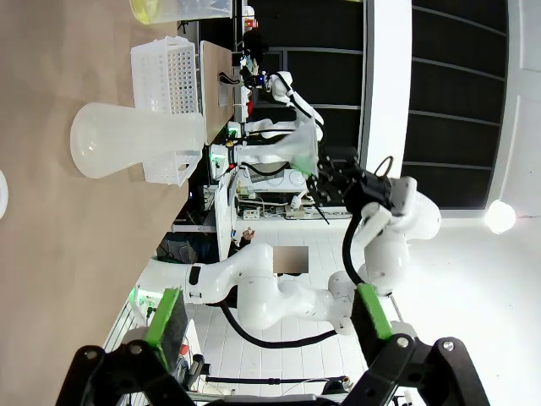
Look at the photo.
How far does the spot at (461, 110) lie from the point of view of this shot?
[A] 6.69 m
[B] 4.15 m

[B] 4.15 m

The flask @ (135, 139) — depth?
[A] 0.20 m
[B] 0.34 m

[B] 0.34 m

i need the depth for the spot at (433, 267)
[A] 3.94 m
[B] 2.80 m

[A] 3.94 m

If I'm looking through this camera, how far away is the spot at (508, 119)?
[A] 2.27 m
[B] 7.44 m
[C] 4.11 m

[C] 4.11 m

